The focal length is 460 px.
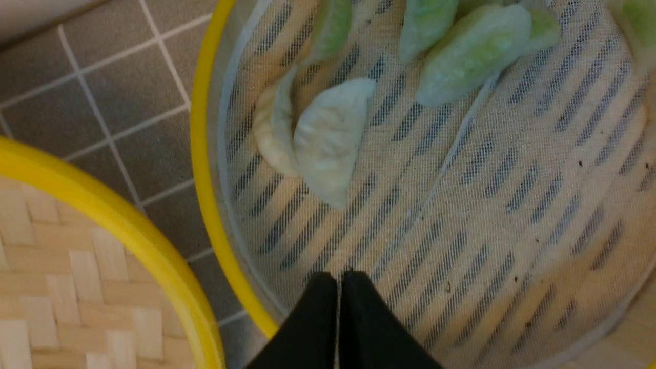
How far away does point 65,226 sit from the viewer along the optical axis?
0.201 metres

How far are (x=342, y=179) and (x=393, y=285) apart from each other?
0.211 ft

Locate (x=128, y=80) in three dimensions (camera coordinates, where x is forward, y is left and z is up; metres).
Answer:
(0.255, 0.110, 0.060)

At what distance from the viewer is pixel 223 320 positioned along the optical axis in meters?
0.255

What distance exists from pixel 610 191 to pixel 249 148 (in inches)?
7.60

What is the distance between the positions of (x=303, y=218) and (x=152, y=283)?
77mm

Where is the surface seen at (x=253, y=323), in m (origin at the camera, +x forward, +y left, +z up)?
(0.257, 0.043, -0.074)

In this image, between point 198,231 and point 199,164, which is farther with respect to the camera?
point 198,231

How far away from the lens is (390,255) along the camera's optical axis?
242mm

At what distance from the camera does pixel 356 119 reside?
8.73 inches

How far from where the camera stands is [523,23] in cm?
21.0

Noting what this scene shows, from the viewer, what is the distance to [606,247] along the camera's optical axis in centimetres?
24.9

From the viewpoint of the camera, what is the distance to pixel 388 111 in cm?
24.2

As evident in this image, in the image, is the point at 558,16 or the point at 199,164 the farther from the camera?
the point at 558,16

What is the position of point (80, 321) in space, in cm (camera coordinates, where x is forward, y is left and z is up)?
(20.3, 10.9, -5.7)

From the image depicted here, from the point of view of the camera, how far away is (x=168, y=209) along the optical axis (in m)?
0.255

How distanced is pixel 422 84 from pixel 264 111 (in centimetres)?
8.0

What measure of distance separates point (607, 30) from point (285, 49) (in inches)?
6.74

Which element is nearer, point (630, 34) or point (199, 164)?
point (199, 164)

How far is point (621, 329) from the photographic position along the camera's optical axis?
9.45 inches

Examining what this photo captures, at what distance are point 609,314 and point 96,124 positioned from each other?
0.295 metres
